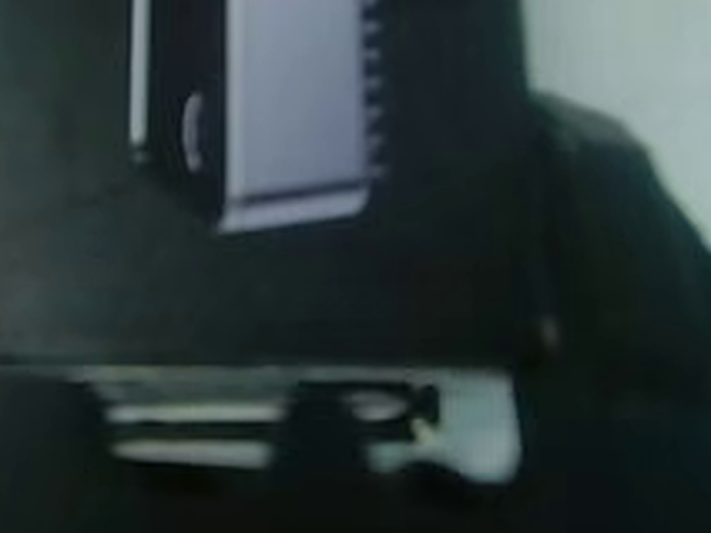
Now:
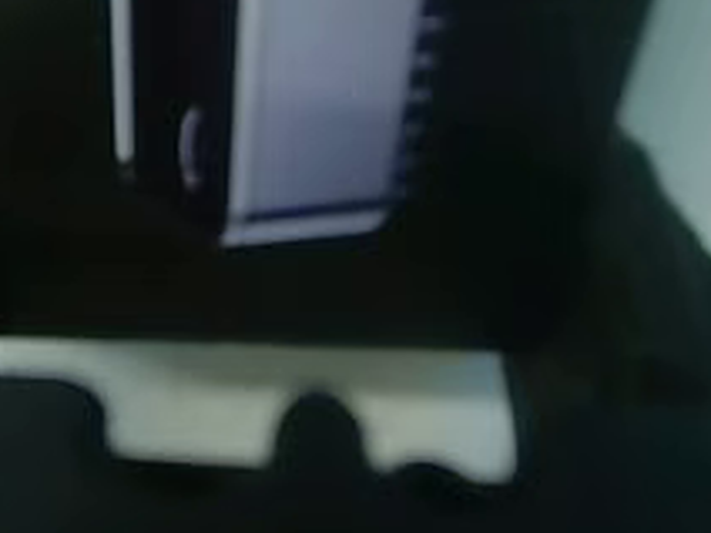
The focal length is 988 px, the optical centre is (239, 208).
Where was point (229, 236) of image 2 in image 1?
moved
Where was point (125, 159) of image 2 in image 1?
moved
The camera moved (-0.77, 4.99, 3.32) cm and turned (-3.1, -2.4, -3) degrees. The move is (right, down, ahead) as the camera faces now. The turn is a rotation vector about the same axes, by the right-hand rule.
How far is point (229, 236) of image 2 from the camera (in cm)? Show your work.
In image 1: it moved, so can't triangulate
Depth ≈ 9.2 cm
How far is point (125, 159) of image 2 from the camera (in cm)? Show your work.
In image 1: it moved, so can't triangulate
Depth ≈ 8.8 cm
